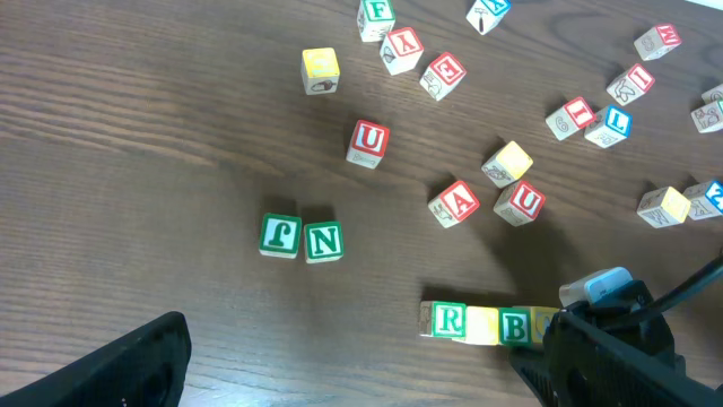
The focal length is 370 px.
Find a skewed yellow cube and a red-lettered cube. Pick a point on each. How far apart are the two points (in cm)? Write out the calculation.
Skewed yellow cube: at (320, 66), depth ≈ 33.9 cm
Red-lettered cube: at (455, 202), depth ≈ 33.1 cm
Difference across the image ≈ 17.6 cm
Depth difference = 33.9 − 33.1 = 0.8 cm
Distance = √(difference across the image² + depth difference²) = √(17.6² + 0.8²) = 17.6 cm
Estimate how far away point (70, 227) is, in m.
0.290
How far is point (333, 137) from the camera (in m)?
0.356
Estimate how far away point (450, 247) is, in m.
0.351
